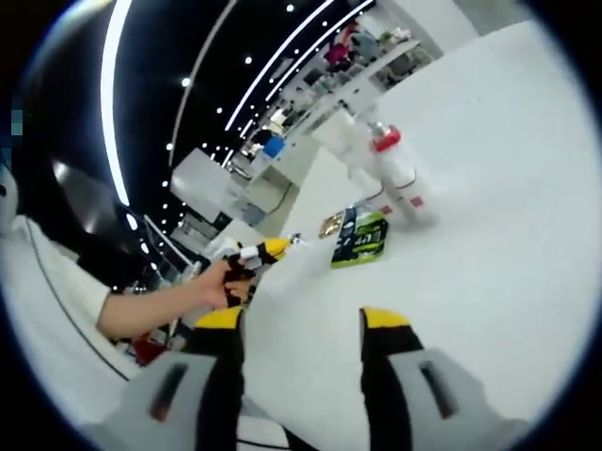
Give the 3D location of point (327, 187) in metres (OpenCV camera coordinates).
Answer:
(0.080, -0.113, 0.610)

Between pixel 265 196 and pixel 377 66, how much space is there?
3.05 m

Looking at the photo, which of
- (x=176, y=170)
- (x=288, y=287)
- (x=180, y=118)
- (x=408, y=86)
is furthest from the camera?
(x=176, y=170)

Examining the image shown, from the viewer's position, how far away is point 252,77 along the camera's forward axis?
3956 millimetres

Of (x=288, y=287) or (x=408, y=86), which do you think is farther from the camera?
(x=408, y=86)

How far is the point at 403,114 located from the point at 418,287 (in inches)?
21.48

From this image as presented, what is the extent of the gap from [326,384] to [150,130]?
382.2 centimetres

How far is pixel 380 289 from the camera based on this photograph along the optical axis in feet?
0.81

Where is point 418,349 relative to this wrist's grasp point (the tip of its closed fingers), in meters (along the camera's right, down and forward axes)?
(0.036, -0.004, -0.070)

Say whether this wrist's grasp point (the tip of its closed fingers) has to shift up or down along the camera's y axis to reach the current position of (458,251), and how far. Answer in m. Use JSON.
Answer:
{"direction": "up", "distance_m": 0.022}

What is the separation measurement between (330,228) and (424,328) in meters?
0.31

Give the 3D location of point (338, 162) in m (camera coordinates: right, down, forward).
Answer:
(0.130, -0.222, 0.681)

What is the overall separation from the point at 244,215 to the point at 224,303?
4.32 meters

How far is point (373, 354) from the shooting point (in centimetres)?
6.2

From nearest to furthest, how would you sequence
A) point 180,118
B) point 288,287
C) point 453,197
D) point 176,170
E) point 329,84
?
point 453,197 → point 288,287 → point 180,118 → point 176,170 → point 329,84

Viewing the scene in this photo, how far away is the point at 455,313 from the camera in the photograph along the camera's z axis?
0.467 ft

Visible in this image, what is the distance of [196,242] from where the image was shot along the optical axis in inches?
189.98

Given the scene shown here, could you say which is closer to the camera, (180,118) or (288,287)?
(288,287)

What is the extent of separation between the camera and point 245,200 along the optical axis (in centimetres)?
428.4

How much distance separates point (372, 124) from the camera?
0.20m

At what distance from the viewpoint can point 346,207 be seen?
1.486ft

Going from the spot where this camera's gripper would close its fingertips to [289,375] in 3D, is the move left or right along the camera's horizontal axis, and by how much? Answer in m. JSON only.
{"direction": "left", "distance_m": 0.033}

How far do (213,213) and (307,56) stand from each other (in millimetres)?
5173

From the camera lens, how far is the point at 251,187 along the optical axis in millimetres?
3757

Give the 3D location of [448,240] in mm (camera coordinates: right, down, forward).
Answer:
(186, 21, 200)

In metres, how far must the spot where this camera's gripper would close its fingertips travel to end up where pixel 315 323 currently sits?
0.21

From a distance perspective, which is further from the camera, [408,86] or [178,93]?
[178,93]
